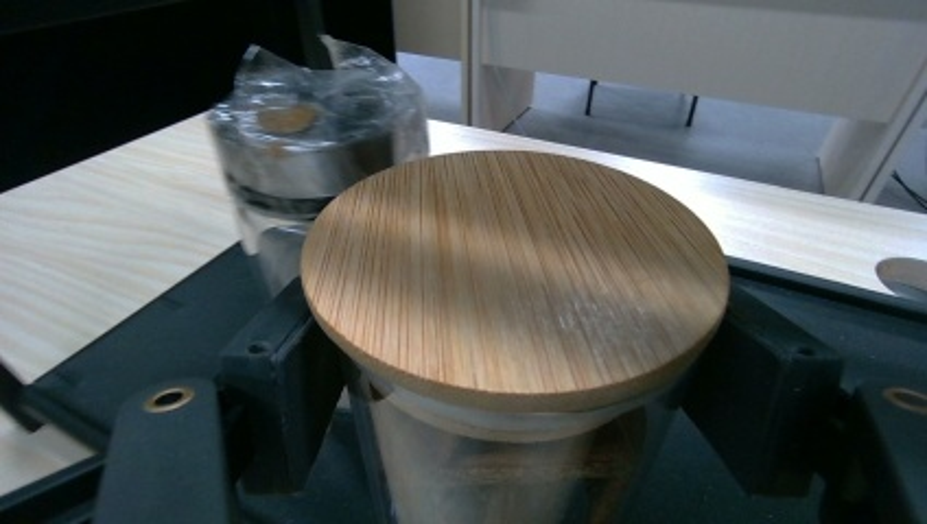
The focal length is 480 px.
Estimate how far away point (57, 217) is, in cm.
30.2
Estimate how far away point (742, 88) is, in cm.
130.6
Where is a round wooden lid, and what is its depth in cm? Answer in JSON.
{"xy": [517, 278], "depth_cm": 6.3}
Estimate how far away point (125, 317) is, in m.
0.232
